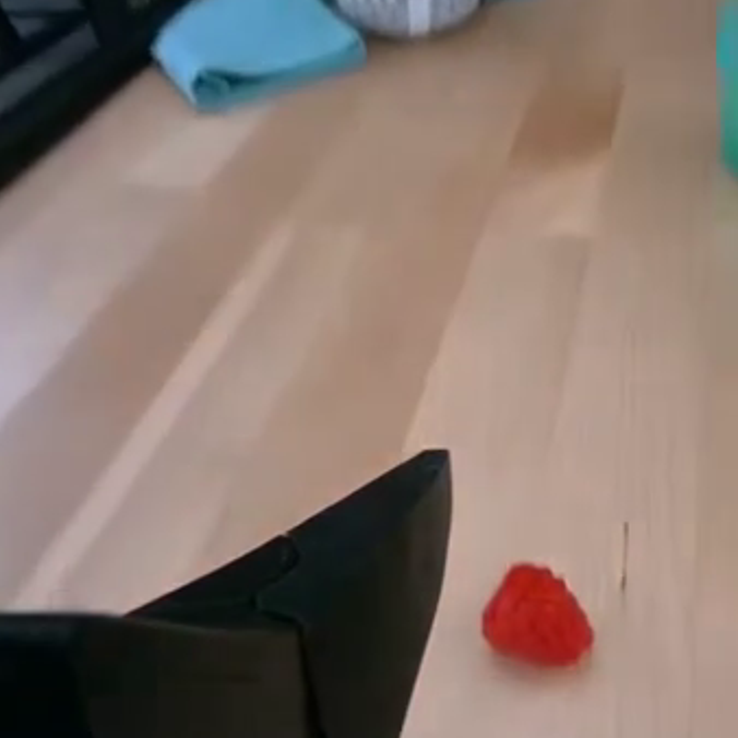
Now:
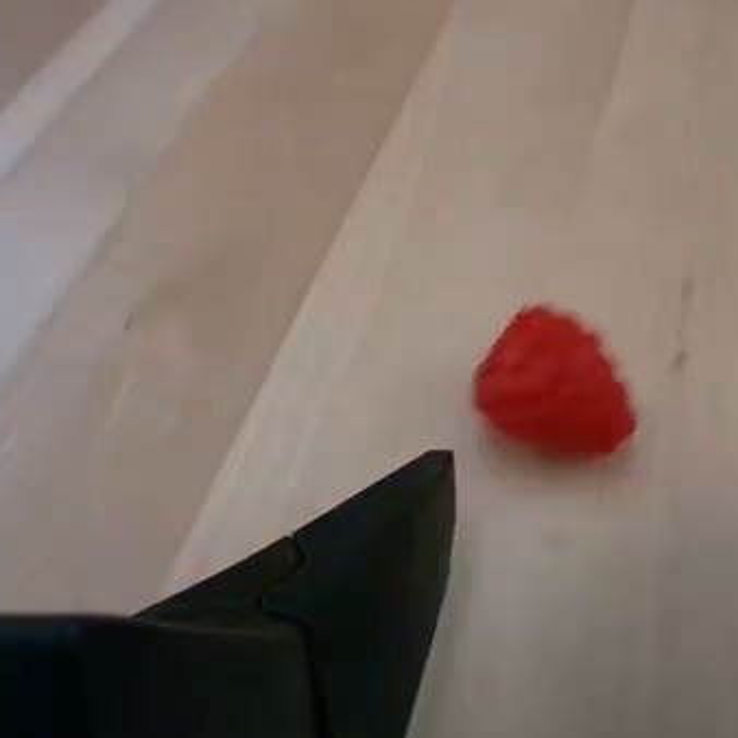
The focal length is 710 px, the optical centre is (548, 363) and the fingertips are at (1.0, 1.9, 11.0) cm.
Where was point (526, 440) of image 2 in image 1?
[519, 660]
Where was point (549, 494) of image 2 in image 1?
[537, 697]
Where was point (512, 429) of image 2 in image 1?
[509, 654]
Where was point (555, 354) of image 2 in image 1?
[534, 598]
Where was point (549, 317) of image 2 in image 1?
[529, 572]
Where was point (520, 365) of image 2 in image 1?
[511, 608]
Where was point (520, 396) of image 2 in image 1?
[512, 631]
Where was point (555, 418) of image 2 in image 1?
[536, 644]
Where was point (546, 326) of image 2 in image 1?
[527, 578]
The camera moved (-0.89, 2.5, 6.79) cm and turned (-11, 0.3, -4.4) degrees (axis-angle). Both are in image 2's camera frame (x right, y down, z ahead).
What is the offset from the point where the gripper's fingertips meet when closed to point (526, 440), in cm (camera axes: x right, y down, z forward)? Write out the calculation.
In image 1: (519, 660)
Lens distortion: small
Corrected for the turn = (519, 660) rotated by (11, -0.3, 4.4) degrees = (501, 507)
Disparity in y = 507 - 440 = 67 px
Pixels from centre = 507 - 363 = 144 px
Depth = (focal length · move down - pixels from centre · move ahead) / disparity = (710 · 2.5 - 144 · 6.79) / 67 = (1775 - 977.76) / 67 = 797.24 / 67 = 11.9 cm
Right of the camera = (x - centre x) · depth / focal length = (526 - 548) · 11.9 / 710 = -0.4 cm
Down from the camera = (y - centre y) · depth / focal length = (440 - 363) · 11.9 / 710 = 1.3 cm
Offset = (right, down, depth) - fingertips = (-0.4, 1.3, 11.9) - (1.0, 1.9, 11.0) = (-1.4, -0.6, 0.9) cm
If I closed now, would that point be between the fingertips? maybe
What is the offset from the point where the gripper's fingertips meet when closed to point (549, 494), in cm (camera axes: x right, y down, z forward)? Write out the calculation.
In image 1: (537, 697)
Lens distortion: too large to triangulate
Depth by eye ≈ 12.2 cm
Right of the camera = (x - centre x) · depth / focal length = (549 - 548) · 12.2 / 710 = 0.0 cm
Down from the camera = (y - centre y) · depth / focal length = (494 - 363) · 12.2 / 710 = 2.3 cm
Offset = (right, down, depth) - fingertips = (0.0, 2.3, 12.2) - (1.0, 1.9, 11.0) = (-1.0, 0.4, 1.2) cm
If I closed now, would that point be between the fingertips? maybe
